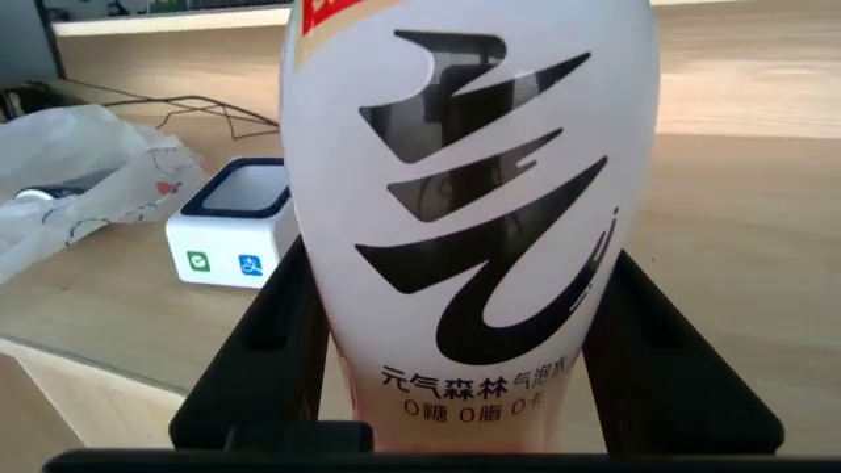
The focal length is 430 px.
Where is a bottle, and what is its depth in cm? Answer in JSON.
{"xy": [468, 105], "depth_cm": 5.9}
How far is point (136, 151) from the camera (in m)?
0.581
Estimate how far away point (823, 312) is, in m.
0.258
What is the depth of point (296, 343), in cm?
8.1
